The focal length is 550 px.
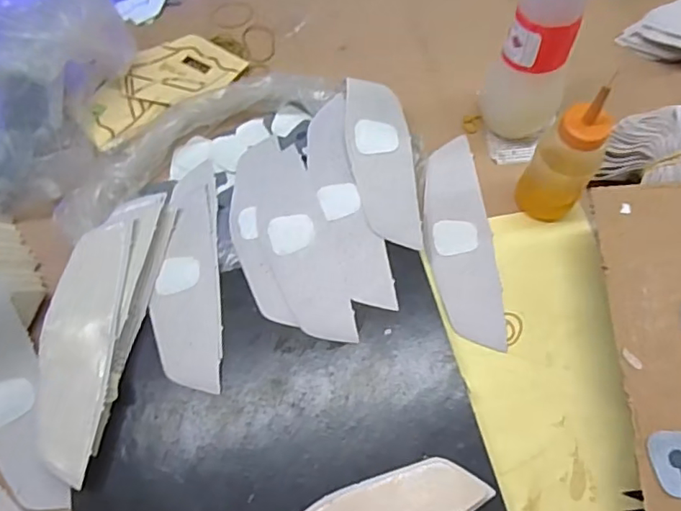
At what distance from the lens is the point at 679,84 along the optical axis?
54.3 centimetres

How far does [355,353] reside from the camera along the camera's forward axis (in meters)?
0.427

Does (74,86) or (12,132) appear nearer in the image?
(12,132)

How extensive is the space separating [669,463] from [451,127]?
13.09 inches

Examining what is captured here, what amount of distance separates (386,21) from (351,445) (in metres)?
0.449

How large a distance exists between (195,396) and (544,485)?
0.267 metres

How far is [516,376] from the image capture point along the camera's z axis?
17.09 inches

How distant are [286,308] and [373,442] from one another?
123 mm

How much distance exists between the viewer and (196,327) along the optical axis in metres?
0.439

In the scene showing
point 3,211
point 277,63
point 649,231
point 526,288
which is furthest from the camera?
point 277,63

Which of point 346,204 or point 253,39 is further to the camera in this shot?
point 253,39

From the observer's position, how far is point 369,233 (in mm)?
458

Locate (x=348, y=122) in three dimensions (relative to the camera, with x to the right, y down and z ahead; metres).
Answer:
(0.007, -0.118, 0.486)

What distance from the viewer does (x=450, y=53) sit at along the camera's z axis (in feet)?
1.882

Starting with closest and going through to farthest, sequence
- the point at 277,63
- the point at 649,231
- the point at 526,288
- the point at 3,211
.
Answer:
the point at 649,231 → the point at 526,288 → the point at 3,211 → the point at 277,63

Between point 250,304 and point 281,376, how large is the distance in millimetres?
65

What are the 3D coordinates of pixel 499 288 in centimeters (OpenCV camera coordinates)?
(13.5, 2.8, 46.4)

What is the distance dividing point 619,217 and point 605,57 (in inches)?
9.37

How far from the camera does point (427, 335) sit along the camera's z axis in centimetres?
43.0

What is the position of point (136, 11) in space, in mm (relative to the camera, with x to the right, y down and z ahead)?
(-231, -277, 622)

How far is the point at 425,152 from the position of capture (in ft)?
1.712

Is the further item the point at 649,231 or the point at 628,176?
the point at 628,176

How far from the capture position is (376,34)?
59.7 cm
